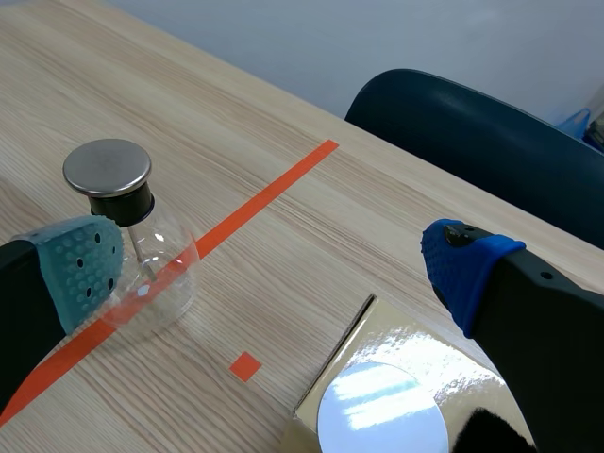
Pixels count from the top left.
### Straight-line distance, the white disc seen at (382, 419) to the box seen at (373, 354), in centimetres?
around 3.7 cm

### I need to know: is the box seen at (373, 354) nearer the camera than the electroscope seen at (152, 269) is? (yes/no)
yes

### which one closer to camera, the surface at (15, 75) or the white disc seen at (382, 419)?
the white disc seen at (382, 419)

### If you measured straight from the surface at (73, 430) to the electroscope seen at (152, 269) with a ruler, what would you get, in centimetres?
around 13.1 cm

### What's the distance to the surface at (528, 372) from the camera position, in centimetres?
around 7.6 cm

### How far does the surface at (73, 430) lie from the point of view of this shot, in centimetres?
around 26.6 cm

### distance camera the surface at (545, 280)
Answer in centimetres.
around 7.3 cm

### Where along the depth axis is the surface at (280, 62), counting from the camera, in centimetres?
around 105.7 cm

